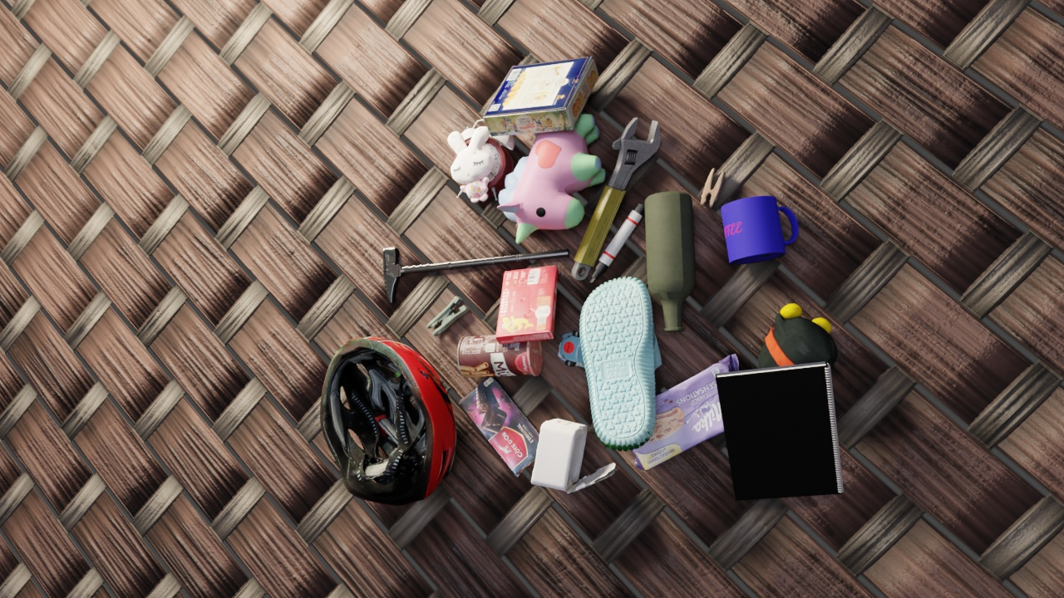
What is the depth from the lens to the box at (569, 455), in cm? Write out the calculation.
Edge pixels: (533, 465), (616, 465)
Real size across the view: about 12.4 cm
Size in the image = 616 - 533 = 83 px
Focal length: about 760 px
Distance from the camera = focal length * real size / size in the image = 760 * 12.4 / 83 = 113.5 cm
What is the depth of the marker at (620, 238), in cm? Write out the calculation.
Edge pixels: (643, 204), (590, 282)
Real size across the view: about 14.7 cm
Size in the image = sqrt((643 - 590)^2 + (282 - 204)^2) = 94 px
Distance from the camera = focal length * real size / size in the image = 760 * 14.7 / 94 = 118.9 cm
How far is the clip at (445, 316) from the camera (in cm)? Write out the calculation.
Edge pixels: (429, 329), (463, 301)
Real size across the view: about 7.4 cm
Size in the image = sqrt((463 - 429)^2 + (329 - 301)^2) = 44 px
Distance from the camera = focal length * real size / size in the image = 760 * 7.4 / 44 = 127.8 cm
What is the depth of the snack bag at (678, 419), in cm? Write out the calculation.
Edge pixels: (736, 355), (637, 467)
Real size across the view: about 22.1 cm
Size in the image = sqrt((736 - 637)^2 + (467 - 355)^2) = 149 px
Distance from the camera = focal length * real size / size in the image = 760 * 22.1 / 149 = 112.7 cm
